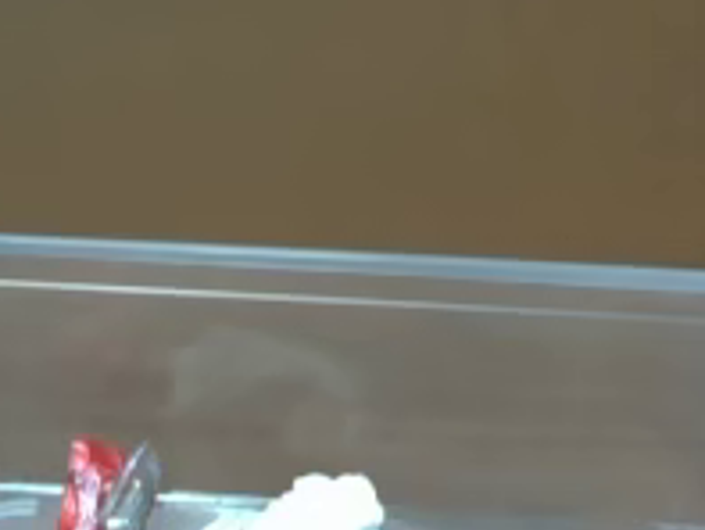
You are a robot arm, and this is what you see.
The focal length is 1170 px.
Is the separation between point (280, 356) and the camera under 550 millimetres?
Yes
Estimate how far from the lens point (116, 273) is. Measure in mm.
399
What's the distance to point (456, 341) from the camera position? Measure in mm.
423
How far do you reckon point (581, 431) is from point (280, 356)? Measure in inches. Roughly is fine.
4
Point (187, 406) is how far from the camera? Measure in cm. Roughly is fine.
42
